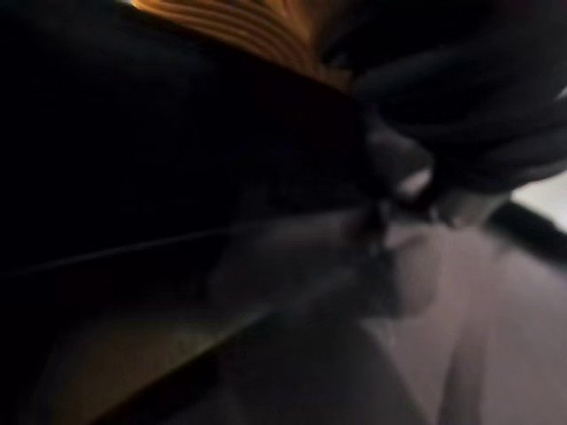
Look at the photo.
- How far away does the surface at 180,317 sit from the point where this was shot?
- about 7.4 centimeters
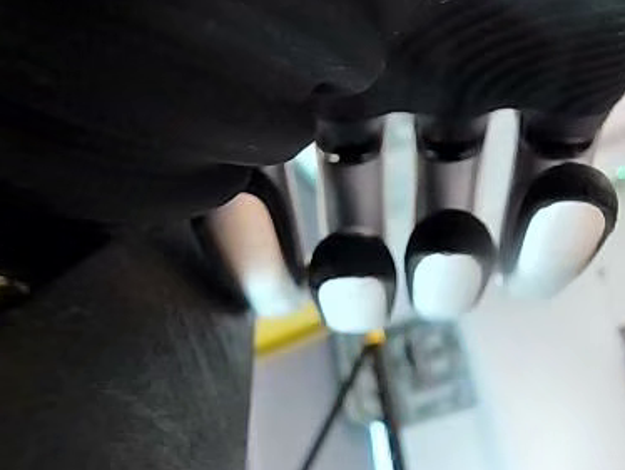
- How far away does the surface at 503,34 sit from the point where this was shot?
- about 7.1 centimeters
